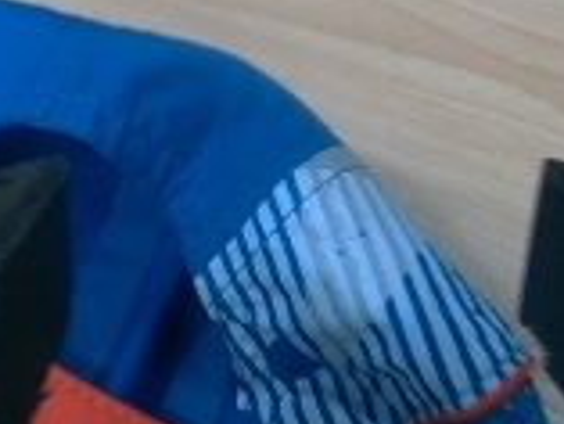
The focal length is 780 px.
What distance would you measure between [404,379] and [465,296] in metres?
0.02

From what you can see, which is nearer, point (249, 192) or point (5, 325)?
point (5, 325)

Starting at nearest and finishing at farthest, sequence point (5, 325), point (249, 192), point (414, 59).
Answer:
1. point (5, 325)
2. point (249, 192)
3. point (414, 59)

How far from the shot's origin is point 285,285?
0.413 feet

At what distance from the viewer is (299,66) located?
19.4 cm

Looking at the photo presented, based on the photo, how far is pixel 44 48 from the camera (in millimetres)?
132

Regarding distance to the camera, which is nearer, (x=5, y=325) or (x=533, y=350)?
(x=5, y=325)

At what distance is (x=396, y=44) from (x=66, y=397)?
11.7 centimetres

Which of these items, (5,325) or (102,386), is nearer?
(5,325)

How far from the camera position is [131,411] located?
128mm

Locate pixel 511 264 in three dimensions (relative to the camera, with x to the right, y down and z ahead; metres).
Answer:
(0.047, 0.010, 0.164)

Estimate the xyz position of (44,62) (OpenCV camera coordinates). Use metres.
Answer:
(-0.041, -0.026, 0.131)

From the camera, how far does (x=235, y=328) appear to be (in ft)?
0.43

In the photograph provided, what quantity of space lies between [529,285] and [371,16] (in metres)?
0.11

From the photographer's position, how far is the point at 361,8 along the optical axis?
20.2 cm

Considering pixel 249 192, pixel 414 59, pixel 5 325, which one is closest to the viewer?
pixel 5 325

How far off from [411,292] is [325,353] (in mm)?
18

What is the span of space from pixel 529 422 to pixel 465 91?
0.297 ft

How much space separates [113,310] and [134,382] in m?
0.01

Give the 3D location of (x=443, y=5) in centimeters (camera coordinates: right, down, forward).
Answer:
(4.1, -5.3, 20.1)

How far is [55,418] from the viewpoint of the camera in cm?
12.8

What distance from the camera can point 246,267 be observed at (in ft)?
0.42

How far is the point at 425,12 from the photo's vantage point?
20.0 cm
